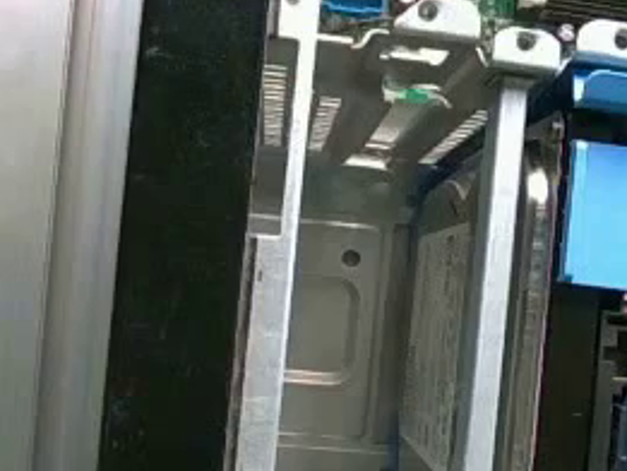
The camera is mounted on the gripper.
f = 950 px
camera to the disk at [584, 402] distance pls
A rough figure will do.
17 centimetres.
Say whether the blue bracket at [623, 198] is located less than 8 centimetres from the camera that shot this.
No.
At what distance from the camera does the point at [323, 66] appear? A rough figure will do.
19 centimetres.
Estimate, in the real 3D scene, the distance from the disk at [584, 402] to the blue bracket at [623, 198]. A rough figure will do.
4 centimetres.
